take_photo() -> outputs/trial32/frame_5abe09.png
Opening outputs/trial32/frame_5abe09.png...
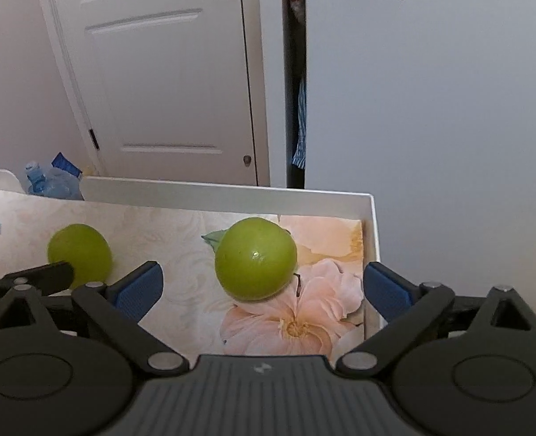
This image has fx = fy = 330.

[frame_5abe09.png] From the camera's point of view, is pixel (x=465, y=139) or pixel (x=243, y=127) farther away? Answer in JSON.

{"estimate": "pixel (x=243, y=127)"}

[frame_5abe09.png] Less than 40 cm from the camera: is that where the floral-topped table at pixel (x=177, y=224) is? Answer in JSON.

{"estimate": true}

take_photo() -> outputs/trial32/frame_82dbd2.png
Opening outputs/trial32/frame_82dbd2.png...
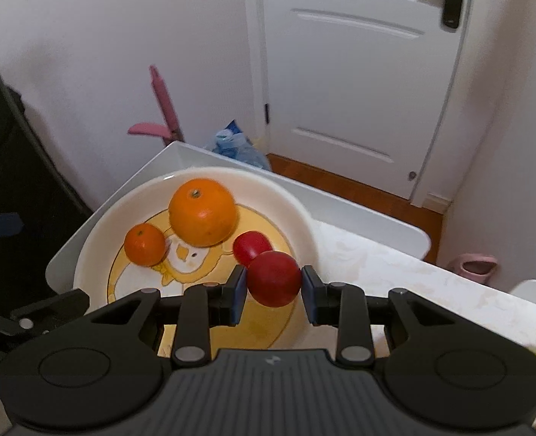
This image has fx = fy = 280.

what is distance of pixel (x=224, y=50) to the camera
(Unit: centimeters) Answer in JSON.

{"estimate_cm": 93.9}

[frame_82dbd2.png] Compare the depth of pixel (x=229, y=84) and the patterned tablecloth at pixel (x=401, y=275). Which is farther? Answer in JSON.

{"estimate": "pixel (x=229, y=84)"}

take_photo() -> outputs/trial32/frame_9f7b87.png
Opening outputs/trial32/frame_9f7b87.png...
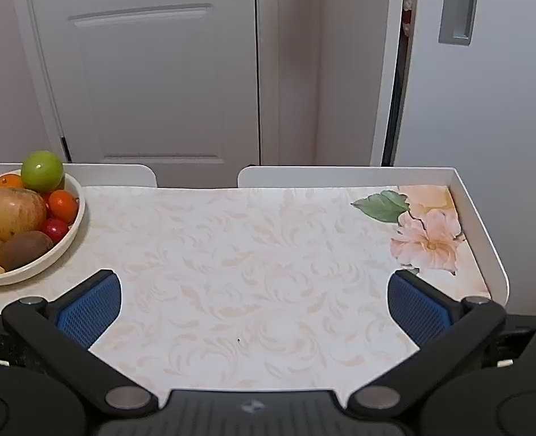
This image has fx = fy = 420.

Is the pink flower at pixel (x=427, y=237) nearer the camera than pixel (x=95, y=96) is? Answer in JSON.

{"estimate": true}

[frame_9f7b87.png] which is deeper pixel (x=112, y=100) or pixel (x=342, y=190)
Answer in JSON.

{"estimate": "pixel (x=112, y=100)"}

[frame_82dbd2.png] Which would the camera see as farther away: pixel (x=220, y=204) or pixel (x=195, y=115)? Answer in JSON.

{"estimate": "pixel (x=195, y=115)"}

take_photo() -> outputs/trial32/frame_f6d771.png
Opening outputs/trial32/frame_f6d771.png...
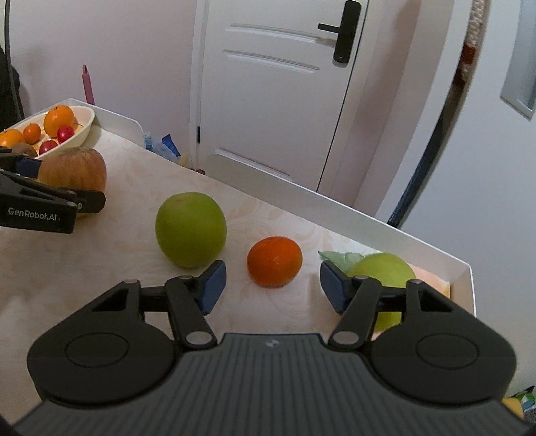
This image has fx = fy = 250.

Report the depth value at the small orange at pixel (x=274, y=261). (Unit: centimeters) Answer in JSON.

{"estimate_cm": 16.3}

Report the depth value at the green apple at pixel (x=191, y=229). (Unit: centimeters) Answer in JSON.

{"estimate_cm": 15.6}

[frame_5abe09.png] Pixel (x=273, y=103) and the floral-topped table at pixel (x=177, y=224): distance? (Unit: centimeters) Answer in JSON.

{"estimate_cm": 14.0}

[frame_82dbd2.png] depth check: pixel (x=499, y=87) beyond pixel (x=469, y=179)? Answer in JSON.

{"estimate": false}

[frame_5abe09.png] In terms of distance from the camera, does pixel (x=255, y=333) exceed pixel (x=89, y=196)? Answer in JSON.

{"estimate": false}

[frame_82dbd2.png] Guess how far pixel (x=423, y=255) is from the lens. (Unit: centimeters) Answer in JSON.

{"estimate_cm": 21.9}

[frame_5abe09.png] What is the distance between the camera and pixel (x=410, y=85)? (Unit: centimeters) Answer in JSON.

{"estimate_cm": 25.3}

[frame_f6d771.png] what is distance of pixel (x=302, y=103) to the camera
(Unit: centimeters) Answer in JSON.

{"estimate_cm": 103.7}

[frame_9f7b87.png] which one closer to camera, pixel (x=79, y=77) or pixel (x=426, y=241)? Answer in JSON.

{"estimate": "pixel (x=426, y=241)"}

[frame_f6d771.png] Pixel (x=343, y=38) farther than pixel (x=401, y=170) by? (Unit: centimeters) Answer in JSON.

{"estimate_cm": 54.4}

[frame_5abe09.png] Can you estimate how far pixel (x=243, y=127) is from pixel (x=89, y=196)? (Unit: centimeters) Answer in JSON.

{"estimate_cm": 99.4}

